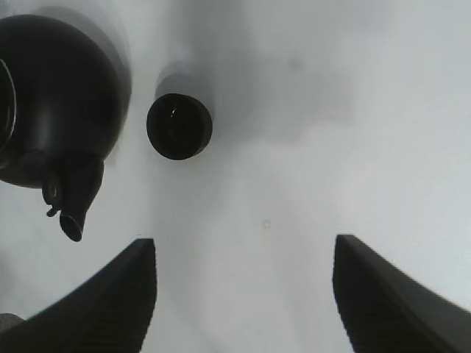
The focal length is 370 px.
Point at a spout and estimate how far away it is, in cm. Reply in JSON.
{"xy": [74, 209], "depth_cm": 23.9}
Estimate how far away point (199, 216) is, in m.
0.31
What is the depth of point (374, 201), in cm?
26.3
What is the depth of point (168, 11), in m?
0.29
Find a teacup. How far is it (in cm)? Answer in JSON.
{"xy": [178, 127], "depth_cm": 29.6}
